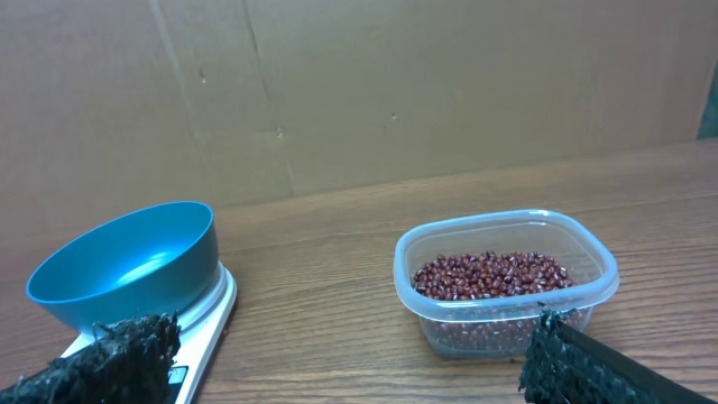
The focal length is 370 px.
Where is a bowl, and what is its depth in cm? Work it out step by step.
Location: (475, 329)
Endpoints: (398, 297), (617, 269)
Span in pixels = sqrt((617 - 398)**2 + (297 - 269)**2) = 221 px
Real span ~ 15.1 cm
Depth = focal length * real span / span in pixels = 370 * 15.1 / 221 = 25.3 cm
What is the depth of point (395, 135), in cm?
59.6
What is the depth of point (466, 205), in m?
0.51
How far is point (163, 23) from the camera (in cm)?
54.0
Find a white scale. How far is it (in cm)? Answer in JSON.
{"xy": [203, 319], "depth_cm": 35.2}
